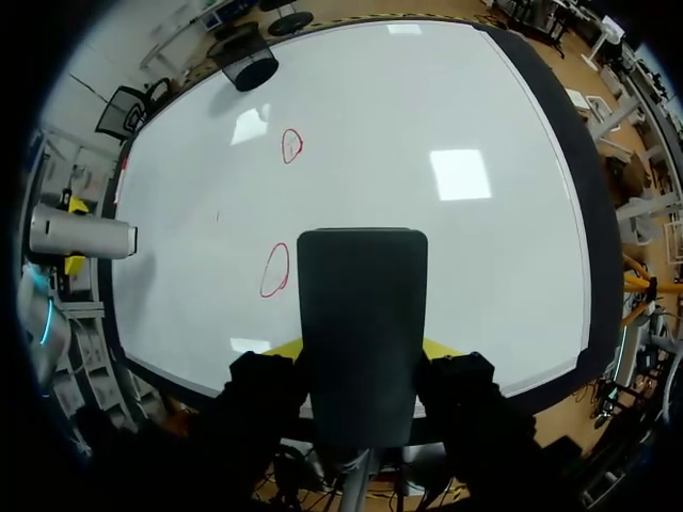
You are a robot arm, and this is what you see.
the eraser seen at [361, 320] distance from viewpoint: 7.9 cm
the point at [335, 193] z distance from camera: 21.5 cm
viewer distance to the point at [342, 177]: 21.6 cm
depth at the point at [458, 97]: 20.3 cm
